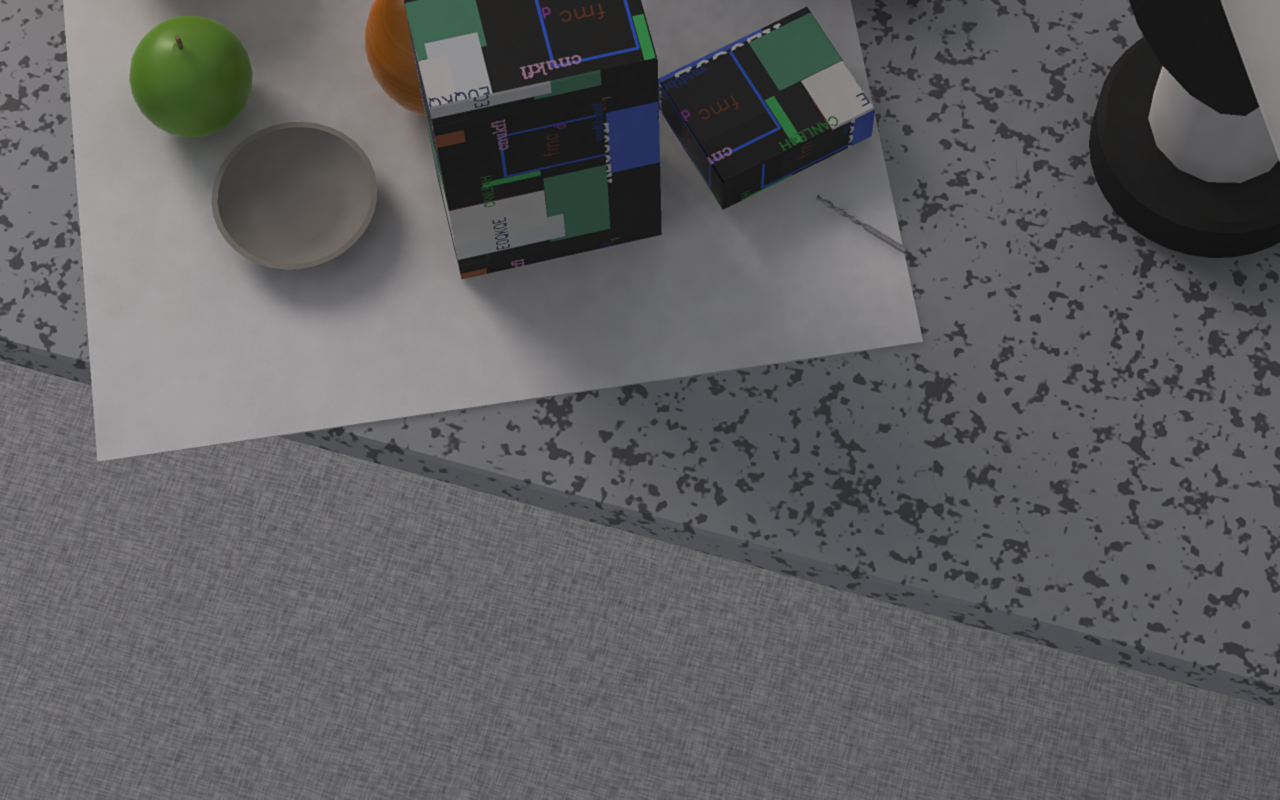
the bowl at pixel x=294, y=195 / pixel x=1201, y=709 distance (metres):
1.04
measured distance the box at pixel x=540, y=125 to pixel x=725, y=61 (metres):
0.17
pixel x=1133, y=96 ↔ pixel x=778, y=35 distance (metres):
0.18
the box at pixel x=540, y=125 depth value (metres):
1.17
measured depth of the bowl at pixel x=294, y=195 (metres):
1.31
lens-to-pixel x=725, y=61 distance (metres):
1.30
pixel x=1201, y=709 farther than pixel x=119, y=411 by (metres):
0.81
